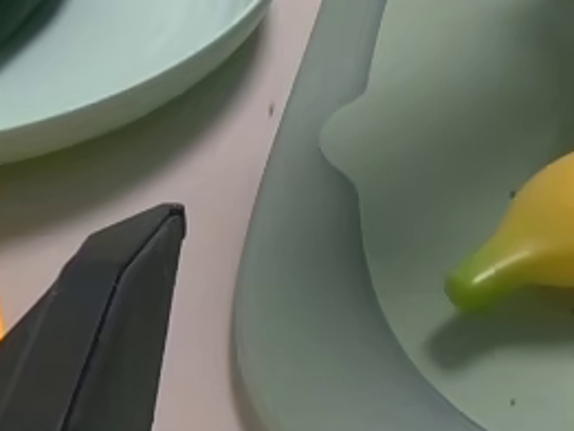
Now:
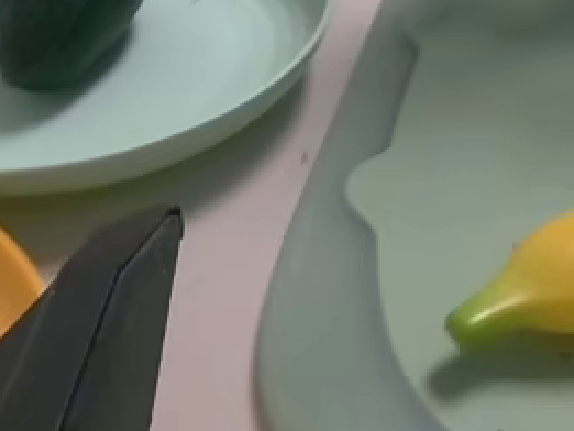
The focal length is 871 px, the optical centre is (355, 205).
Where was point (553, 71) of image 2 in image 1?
[536, 0]
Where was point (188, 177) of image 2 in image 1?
[141, 138]
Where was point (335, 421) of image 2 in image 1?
[325, 403]
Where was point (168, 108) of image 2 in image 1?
[115, 64]
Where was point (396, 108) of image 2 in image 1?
[369, 50]
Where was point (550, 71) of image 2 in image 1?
[534, 1]
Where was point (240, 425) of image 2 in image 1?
[218, 415]
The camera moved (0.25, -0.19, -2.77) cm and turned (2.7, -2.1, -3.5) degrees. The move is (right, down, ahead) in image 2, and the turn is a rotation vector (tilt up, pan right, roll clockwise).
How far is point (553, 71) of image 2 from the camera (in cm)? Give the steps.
Match in image 1: (536, 0)
Lens distortion: small
With the camera's turn undone = (536, 0) rotated by (-2.7, 2.1, 3.5) degrees = (579, 54)
Shift in x = 579 - 553 = 26 px
Pixels from centre = 579 - 355 = 224 px
Depth = (focal length · move right - pixels from centre · move ahead) / shift = (871 · 0.25 - 224 · (-2.77)) / 26 = (217.75 - (-620.48)) / 26 = 838.23 / 26 = 32.2 cm
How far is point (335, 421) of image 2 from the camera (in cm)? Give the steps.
Match in image 1: (325, 403)
Lens distortion: small
With the camera's turn undone = (325, 403) rotated by (-2.7, 2.1, 3.5) degrees = (343, 445)
Shift in y = 445 - 421 = 24 px
Pixels from centre = 445 - 205 = 240 px
Depth = (focal length · move down - pixels from centre · move ahead) / shift = (871 · (-0.19) - 240 · (-2.77)) / 24 = (-165.49 - (-664.8)) / 24 = 499.31 / 24 = 20.8 cm
